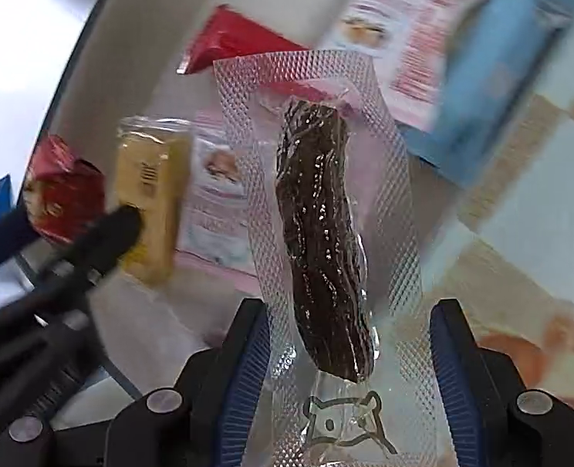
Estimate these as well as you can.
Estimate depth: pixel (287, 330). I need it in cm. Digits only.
12.1

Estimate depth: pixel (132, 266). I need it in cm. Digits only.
24.8

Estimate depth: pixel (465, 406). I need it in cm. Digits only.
8.0

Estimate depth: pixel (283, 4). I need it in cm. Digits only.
20.9

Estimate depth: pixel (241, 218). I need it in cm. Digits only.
21.0

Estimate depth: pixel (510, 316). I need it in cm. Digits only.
19.1

